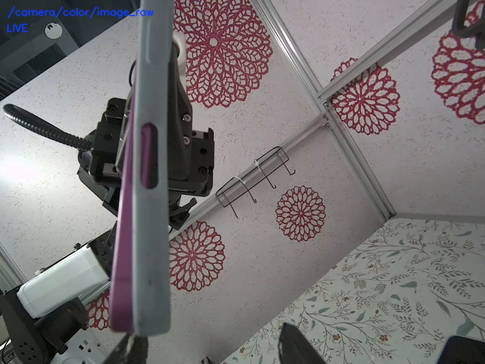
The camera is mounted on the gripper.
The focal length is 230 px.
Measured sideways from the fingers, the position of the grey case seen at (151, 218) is 18 mm to the left.
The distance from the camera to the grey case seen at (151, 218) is 70 mm.
